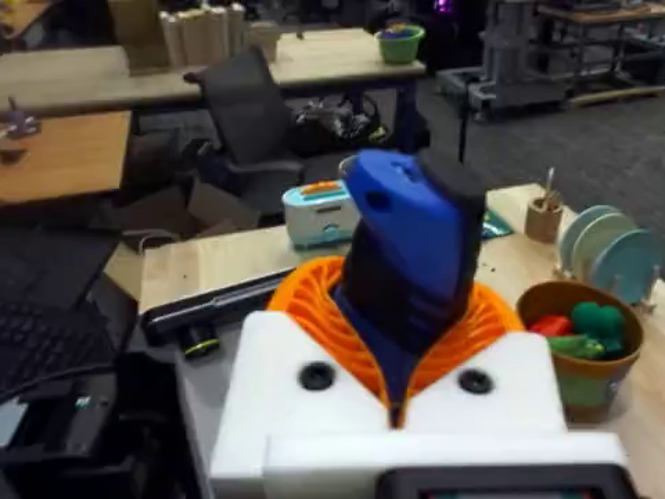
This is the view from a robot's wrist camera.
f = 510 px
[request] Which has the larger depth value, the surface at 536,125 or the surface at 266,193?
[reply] The surface at 536,125.
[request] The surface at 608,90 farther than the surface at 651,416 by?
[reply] Approximately 11.9 feet.
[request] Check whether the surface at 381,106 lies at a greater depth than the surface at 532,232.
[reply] Yes.
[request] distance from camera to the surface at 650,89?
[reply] Approximately 13.6 feet.
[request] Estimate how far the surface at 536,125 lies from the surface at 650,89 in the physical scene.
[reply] Approximately 4.4 feet.
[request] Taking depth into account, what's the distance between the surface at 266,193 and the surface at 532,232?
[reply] Approximately 3.2 feet.
